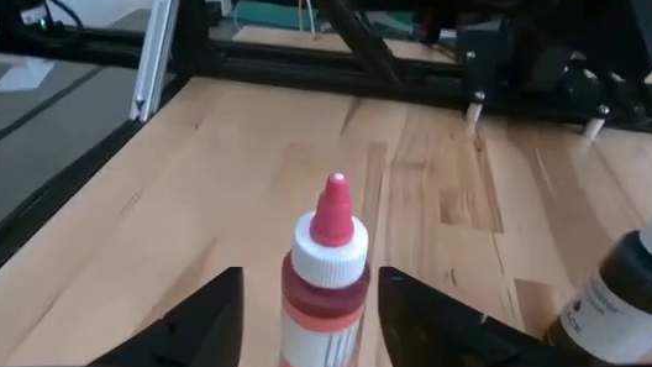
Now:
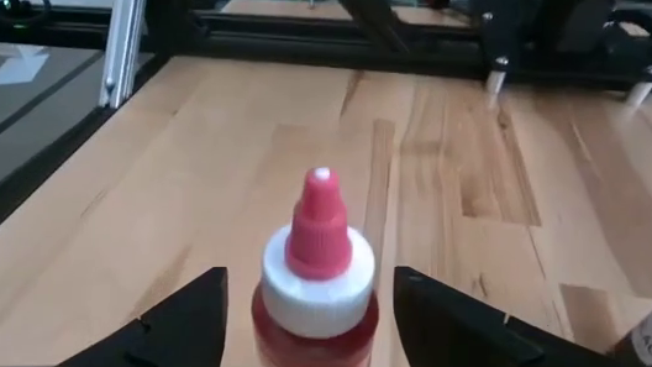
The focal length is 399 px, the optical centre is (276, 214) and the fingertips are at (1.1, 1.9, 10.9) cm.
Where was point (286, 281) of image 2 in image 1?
[309, 246]
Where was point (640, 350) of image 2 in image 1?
[565, 323]
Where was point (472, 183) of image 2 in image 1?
[449, 196]
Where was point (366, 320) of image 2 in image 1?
[361, 281]
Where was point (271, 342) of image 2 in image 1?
[294, 292]
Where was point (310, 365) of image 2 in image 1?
[322, 308]
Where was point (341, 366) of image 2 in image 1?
[344, 310]
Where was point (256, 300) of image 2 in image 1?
[285, 262]
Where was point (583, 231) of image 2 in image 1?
[537, 238]
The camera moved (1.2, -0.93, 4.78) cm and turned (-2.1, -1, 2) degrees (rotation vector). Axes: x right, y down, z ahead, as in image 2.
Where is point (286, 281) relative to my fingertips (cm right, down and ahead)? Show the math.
Same point in image 1: (309, 246)
Lens distortion: small
With the camera's turn undone = (309, 246) rotated by (2.1, 1, -2) degrees = (317, 230)
Shift in y = 230 - 281 = -51 px
Pixels from centre = 230 - 214 = 16 px
Depth = (focal length * move down - pixels from centre * move ahead) / shift = (399 * (-0.93) - 16 * 4.78) / (-51) = (-371.07 - 76.48) / (-51) = -447.55 / (-51) = 8.8 cm
Right of the camera = (x - centre x) * depth / focal length = (286 - 276) * 8.8 / 399 = 0.2 cm
Down from the camera = (y - centre y) * depth / focal length = (281 - 214) * 8.8 / 399 = 1.5 cm
Offset = (right, down, depth) - fingertips = (0.2, 1.5, 8.8) - (1.1, 1.9, 10.9) = (-0.9, -0.4, -2.1) cm
Between the fingers? maybe
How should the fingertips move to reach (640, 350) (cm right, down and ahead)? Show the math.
Same point in image 1: (565, 323)
Lens distortion: small
With the camera's turn undone = (565, 323) rotated by (2.1, 1, -2) degrees = (577, 298)
Shift in x = 577 - 640 = -63 px
Pixels from centre = 577 - 276 = 301 px
Depth = (focal length * move right - pixels from centre * move ahead) / shift = (399 * 1.2 - 301 * 4.78) / (-63) = (478.8 - 1438.78) / (-63) = -959.98 / (-63) = 15.2 cm
Right of the camera ~ 14.0 cm
Down from the camera ~ 5.3 cm
Offset = (right, down, depth) - fingertips = (14.0, 5.3, 15.2) - (1.1, 1.9, 10.9) = (12.9, 3.4, 4.3) cm
Between the fingers? no
